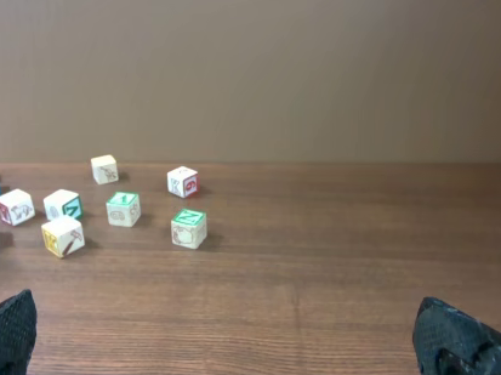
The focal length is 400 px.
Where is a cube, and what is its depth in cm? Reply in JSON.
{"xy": [189, 221], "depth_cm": 42.5}
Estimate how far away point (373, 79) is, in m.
0.590
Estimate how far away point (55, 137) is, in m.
0.626
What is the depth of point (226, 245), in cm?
43.5
